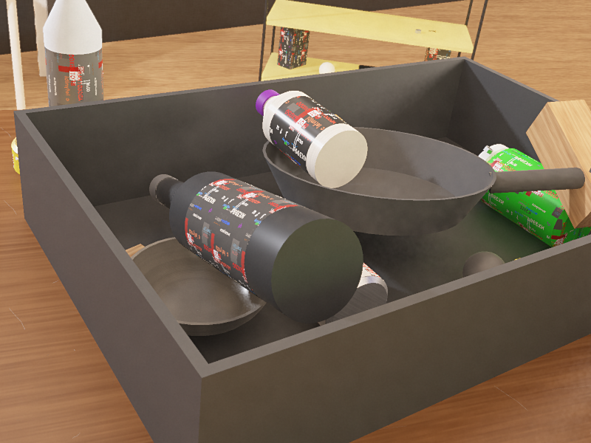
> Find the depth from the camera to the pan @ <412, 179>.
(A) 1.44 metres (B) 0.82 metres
B
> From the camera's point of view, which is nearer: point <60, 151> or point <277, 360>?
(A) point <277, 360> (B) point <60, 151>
A
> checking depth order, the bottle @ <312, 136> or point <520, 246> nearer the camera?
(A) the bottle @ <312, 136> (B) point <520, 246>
A
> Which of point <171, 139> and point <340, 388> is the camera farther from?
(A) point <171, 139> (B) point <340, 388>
A
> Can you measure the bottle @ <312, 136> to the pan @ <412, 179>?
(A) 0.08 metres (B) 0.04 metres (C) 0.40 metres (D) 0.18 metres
D
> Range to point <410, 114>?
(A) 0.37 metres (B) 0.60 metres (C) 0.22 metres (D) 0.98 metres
D
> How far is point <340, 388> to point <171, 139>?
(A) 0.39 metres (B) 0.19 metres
A
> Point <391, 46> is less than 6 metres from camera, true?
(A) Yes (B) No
A
